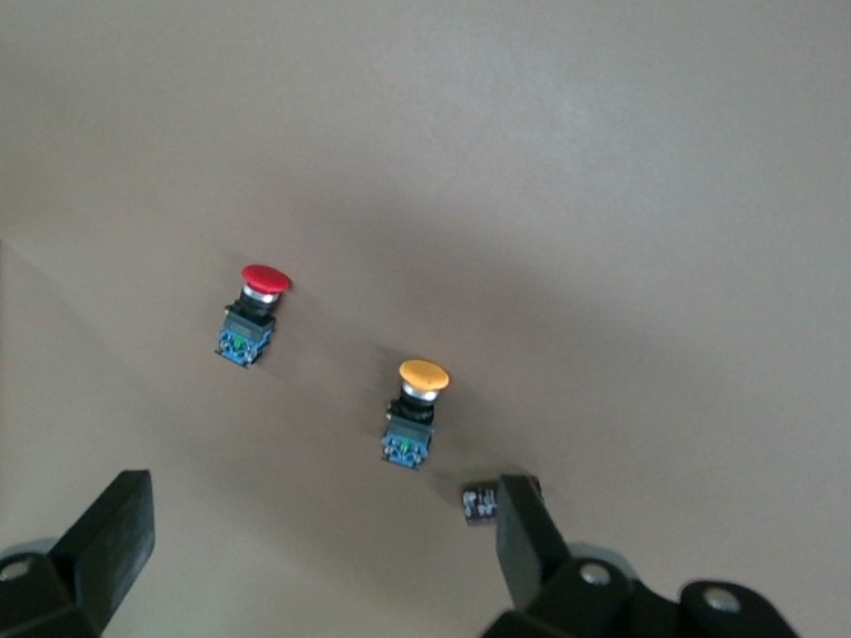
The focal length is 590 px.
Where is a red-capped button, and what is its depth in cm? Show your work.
Pixel: (266, 280)
Edges: (245, 279), (289, 279)
Size in the image = 289 − 245 = 44 px
True size ≈ 3.6 cm
Depth = focal length × true size ÷ size in the image = 590 × 3.6 ÷ 44 = 48.3 cm
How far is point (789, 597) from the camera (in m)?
0.441
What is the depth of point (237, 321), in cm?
46.9
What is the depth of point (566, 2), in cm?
40.5
